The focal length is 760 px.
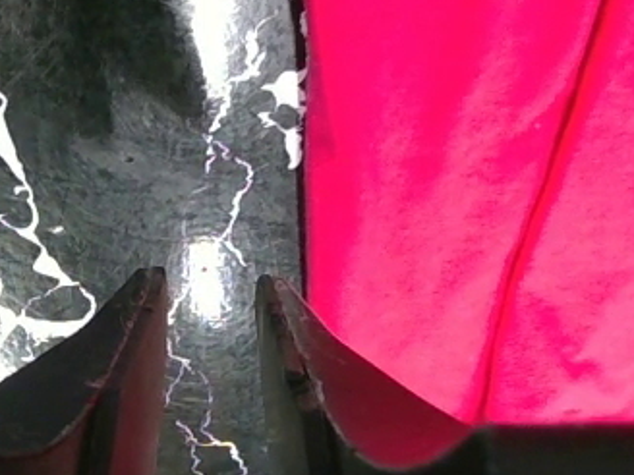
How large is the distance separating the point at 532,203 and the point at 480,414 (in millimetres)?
84

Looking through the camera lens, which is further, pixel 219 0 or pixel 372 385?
pixel 219 0

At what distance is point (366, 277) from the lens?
20.6 cm

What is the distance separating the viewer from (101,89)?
6.12 inches

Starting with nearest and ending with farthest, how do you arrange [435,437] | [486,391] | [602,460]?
[602,460]
[435,437]
[486,391]

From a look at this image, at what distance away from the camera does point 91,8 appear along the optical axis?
0.14 meters

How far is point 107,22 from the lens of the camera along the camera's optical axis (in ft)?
0.48

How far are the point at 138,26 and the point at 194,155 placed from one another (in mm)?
35

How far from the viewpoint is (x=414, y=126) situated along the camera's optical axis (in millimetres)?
177

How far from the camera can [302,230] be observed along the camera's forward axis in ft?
0.65

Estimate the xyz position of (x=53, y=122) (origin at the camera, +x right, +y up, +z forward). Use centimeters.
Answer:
(-5.7, 2.5, 15.7)

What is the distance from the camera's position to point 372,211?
0.19 m

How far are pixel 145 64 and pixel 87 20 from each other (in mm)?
16

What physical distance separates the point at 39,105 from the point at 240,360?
102 millimetres

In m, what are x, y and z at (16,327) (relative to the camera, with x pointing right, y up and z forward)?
(-0.078, -0.024, 0.190)

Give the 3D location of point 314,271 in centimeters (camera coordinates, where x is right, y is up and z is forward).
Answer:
(-0.1, -0.9, 19.9)

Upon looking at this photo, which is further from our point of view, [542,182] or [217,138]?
[542,182]

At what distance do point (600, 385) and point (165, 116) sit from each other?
0.18 m

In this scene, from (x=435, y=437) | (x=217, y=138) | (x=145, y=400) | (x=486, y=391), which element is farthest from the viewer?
(x=486, y=391)

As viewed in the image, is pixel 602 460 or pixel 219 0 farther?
pixel 219 0

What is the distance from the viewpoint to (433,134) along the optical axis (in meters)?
0.18

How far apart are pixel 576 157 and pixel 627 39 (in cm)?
3.2

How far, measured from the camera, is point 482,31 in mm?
166
